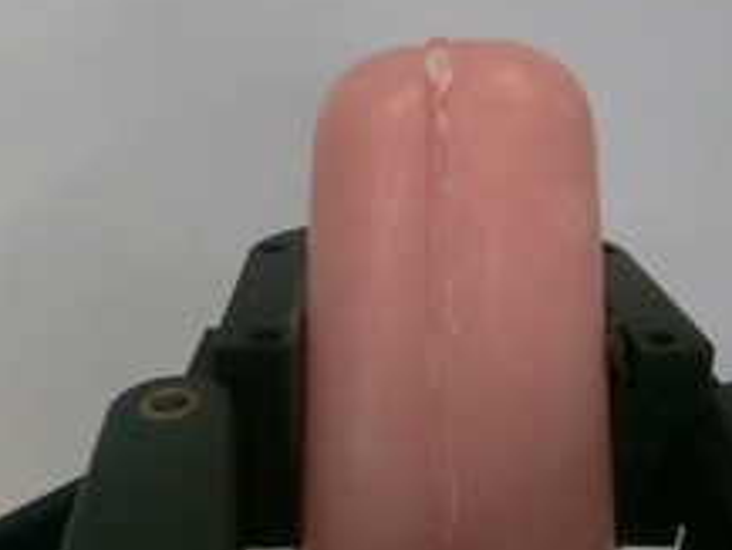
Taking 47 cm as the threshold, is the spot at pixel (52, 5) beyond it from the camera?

No

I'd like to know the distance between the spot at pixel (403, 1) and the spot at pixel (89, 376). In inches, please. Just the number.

5.0

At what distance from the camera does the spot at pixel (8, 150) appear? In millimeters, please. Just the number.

184

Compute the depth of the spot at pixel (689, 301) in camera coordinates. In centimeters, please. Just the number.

17.9

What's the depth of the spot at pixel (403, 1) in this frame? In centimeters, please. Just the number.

20.1

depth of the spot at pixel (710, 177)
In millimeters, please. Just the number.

189

